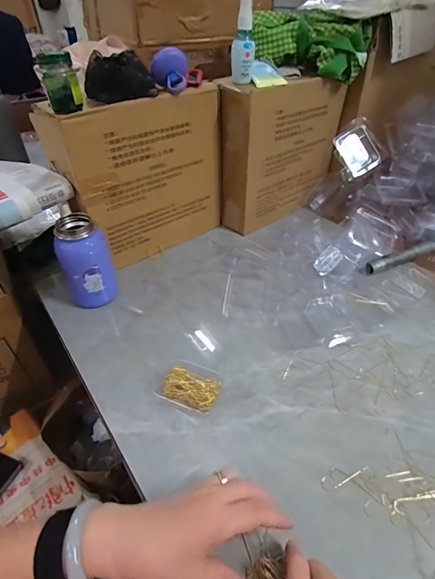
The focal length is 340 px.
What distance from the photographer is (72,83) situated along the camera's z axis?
1.496ft

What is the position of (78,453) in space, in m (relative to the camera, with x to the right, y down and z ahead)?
(-0.305, 0.360, 0.744)

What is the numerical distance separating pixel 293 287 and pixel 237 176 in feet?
0.836

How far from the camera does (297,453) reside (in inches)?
15.16

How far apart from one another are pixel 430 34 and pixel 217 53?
1.435ft

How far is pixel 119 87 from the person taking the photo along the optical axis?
51.0 cm

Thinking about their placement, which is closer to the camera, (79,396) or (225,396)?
(225,396)

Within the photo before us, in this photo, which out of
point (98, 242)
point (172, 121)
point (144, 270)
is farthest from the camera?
point (144, 270)

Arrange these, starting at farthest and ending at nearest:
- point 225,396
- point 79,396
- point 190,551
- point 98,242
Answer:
point 79,396 → point 98,242 → point 225,396 → point 190,551

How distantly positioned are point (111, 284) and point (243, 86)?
422 mm

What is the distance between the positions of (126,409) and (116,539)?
6.72 inches

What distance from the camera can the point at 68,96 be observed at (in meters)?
0.463

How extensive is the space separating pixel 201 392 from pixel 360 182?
0.574 m

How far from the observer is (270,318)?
541 mm

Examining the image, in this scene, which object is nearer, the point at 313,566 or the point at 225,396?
the point at 313,566

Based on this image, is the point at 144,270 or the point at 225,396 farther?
the point at 144,270

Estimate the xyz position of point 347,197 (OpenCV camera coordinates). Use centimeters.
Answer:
(28.6, -20.2, 74.7)

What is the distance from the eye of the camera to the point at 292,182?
0.757 metres

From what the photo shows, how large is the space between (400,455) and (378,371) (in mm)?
116

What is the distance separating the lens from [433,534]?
32.6 centimetres

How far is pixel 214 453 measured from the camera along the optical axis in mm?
385

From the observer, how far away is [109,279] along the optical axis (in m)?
0.558

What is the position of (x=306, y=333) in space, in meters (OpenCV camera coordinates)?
(0.136, 0.068, 0.520)
